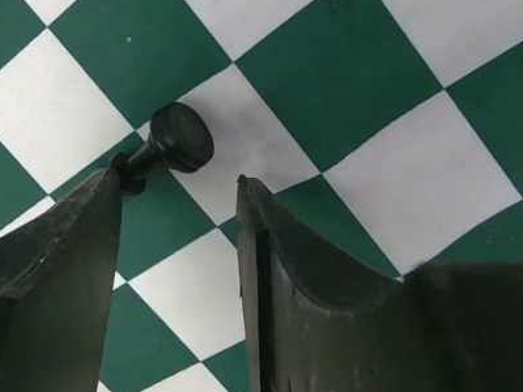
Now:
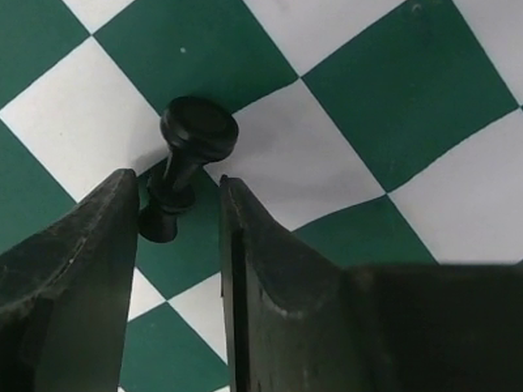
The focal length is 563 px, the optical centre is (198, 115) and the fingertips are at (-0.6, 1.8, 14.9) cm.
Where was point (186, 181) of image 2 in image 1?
[149, 174]
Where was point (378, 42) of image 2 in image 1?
[305, 28]
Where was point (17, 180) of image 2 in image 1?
out of view
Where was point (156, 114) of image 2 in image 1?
[108, 100]
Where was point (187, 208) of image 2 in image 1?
[141, 193]
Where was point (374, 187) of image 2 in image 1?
[309, 167]
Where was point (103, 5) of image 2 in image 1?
out of view
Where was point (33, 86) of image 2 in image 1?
out of view
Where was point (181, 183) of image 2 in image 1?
[143, 175]
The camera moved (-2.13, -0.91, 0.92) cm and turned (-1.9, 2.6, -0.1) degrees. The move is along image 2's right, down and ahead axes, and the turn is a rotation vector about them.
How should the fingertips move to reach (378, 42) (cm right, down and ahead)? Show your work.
Match in image 1: (305, 28)
Lens distortion: small
Without the rotation = (305, 28) rotated by (1.9, -2.6, 0.1) degrees = (279, 10)
Shift in x = 279 - 378 = -99 px
Pixels from centre = 279 - 198 = 81 px
Depth = (focal length · move right - pixels from centre · move ahead) / shift = (563 · (-2.13) - 81 · 0.92) / (-99) = (-1199.19 - 74.52) / (-99) = -1273.71 / (-99) = 12.9 cm
Right of the camera = (x - centre x) · depth / focal length = (378 - 198) · 12.9 / 563 = 4.1 cm
Down from the camera = (y - centre y) · depth / focal length = (42 - 115) · 12.9 / 563 = -1.7 cm
From the fingertips = (right, down, depth) - fingertips = (4.1, -1.7, 12.9) - (-0.6, 1.8, 14.9) = (4.7, -3.5, -2.0) cm
Would closing now pinch that exact spot? no
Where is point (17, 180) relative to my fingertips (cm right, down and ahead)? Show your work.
Match in image 1: out of view, so can't triangulate
Depth ≈ 16.0 cm
Right of the camera = (x - centre x) · depth / focal length = (17 - 198) · 16.0 / 563 = -5.1 cm
Down from the camera = (y - centre y) · depth / focal length = (180 - 115) · 16.0 / 563 = 1.8 cm
From the fingertips = (right, down, depth) - fingertips = (-5.1, 1.8, 16.0) - (-0.6, 1.8, 14.9) = (-4.5, 0.0, 1.1) cm
Would closing now pinch that exact spot? maybe
